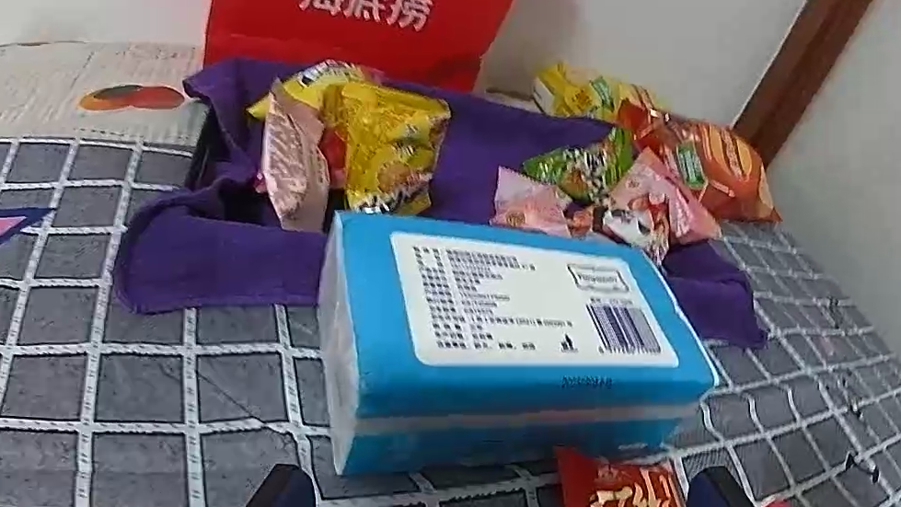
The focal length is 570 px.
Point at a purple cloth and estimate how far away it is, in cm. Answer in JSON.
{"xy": [212, 246], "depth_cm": 21.4}
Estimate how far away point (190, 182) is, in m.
0.237
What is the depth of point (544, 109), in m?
0.548
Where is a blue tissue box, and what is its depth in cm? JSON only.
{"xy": [467, 341], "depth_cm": 19.1}
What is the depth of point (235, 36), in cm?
34.0
